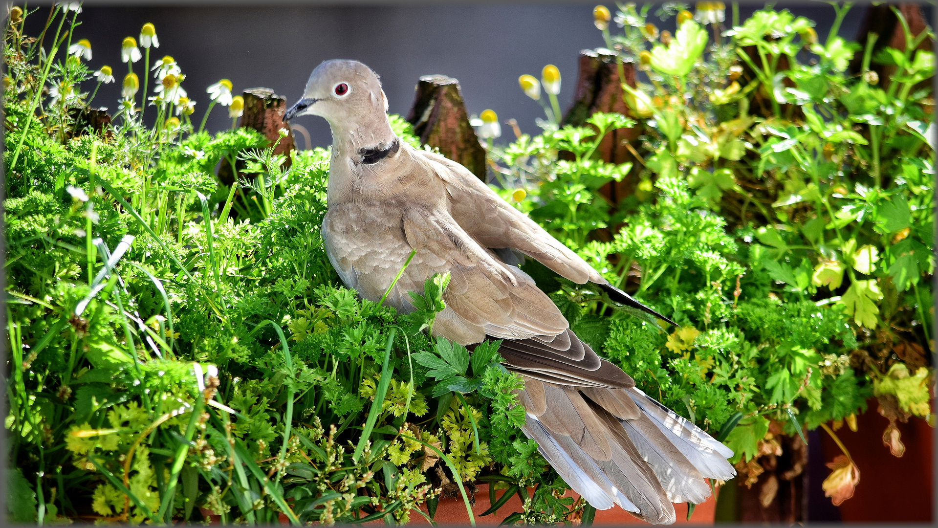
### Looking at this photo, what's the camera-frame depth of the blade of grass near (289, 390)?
about 335 mm

